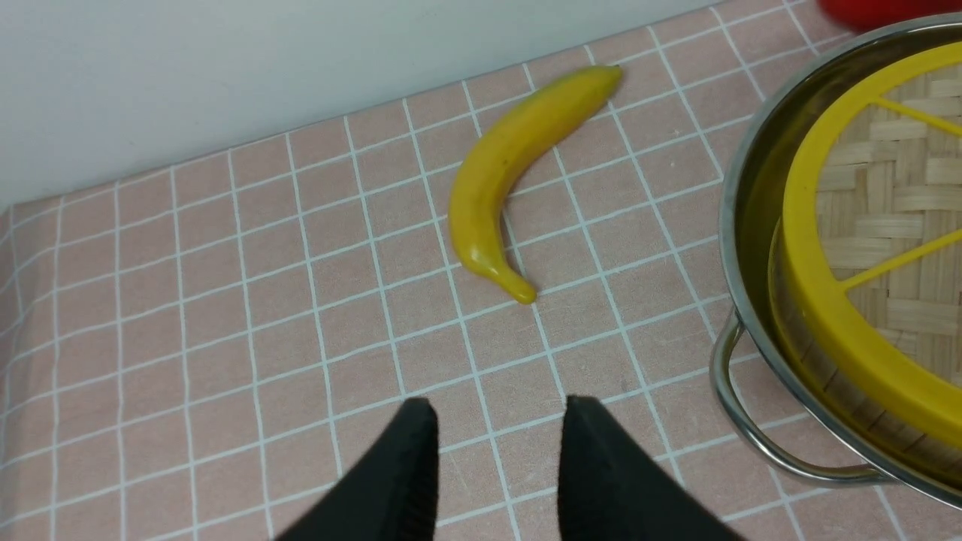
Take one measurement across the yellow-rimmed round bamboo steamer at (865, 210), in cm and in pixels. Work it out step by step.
Real span ≈ 18.3 cm
Opposite edges: (865, 77), (865, 436)
Span in the image = 436 - 77 = 359 px
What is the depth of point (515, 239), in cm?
44.8
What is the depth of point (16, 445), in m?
0.457
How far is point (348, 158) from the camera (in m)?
0.501
